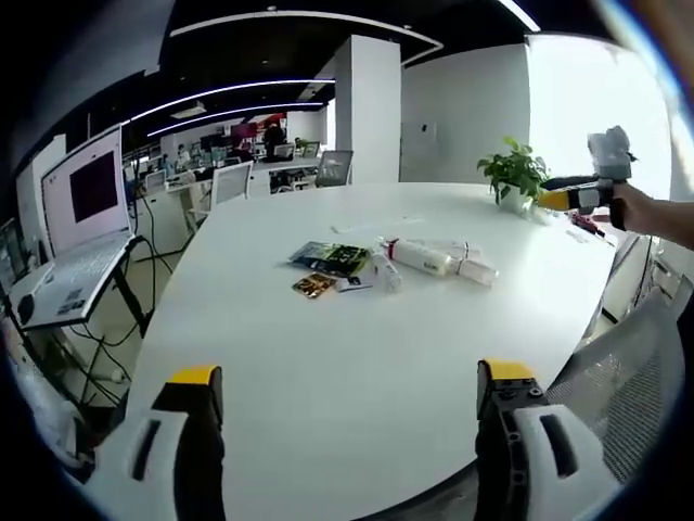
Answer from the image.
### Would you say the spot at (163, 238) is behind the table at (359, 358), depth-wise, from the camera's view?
Yes.

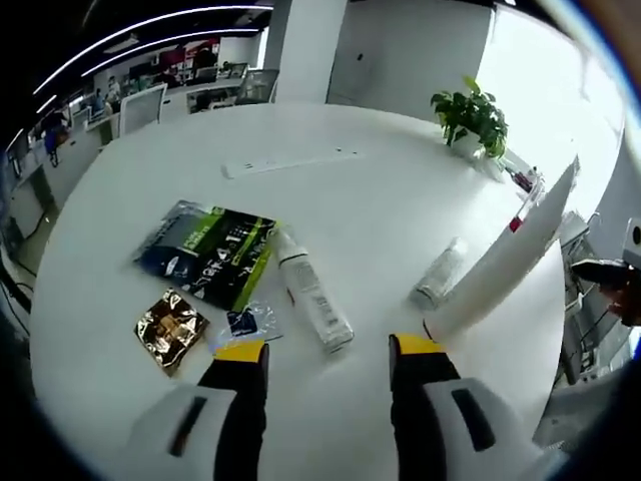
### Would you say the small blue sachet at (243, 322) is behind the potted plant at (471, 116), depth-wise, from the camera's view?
No.

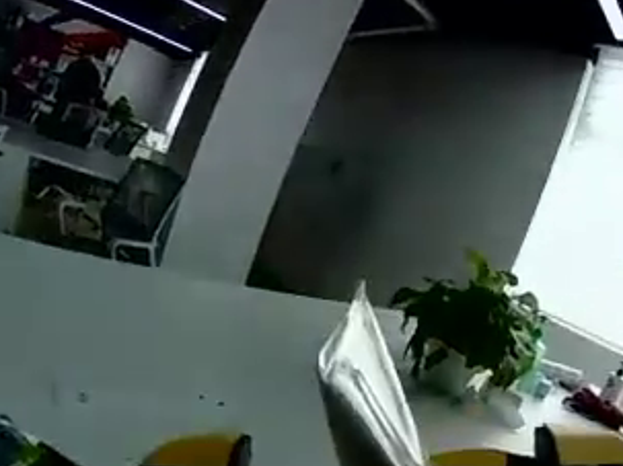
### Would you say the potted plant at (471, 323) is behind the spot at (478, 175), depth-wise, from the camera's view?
No.

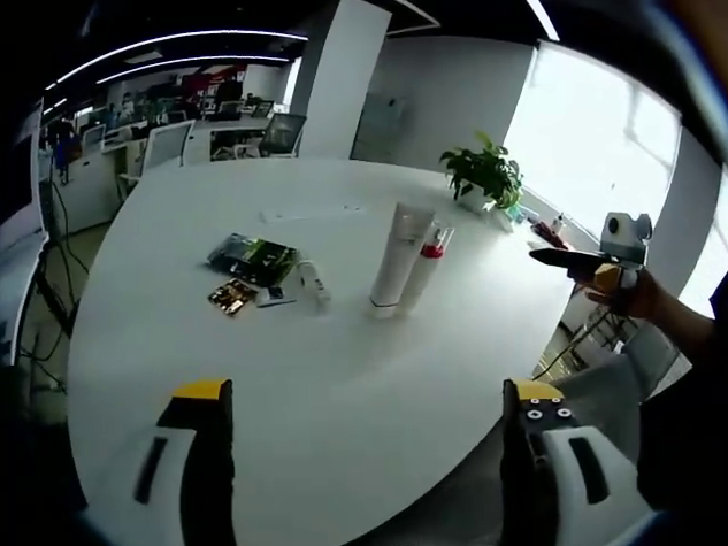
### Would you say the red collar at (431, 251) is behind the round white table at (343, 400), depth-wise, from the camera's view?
Yes.

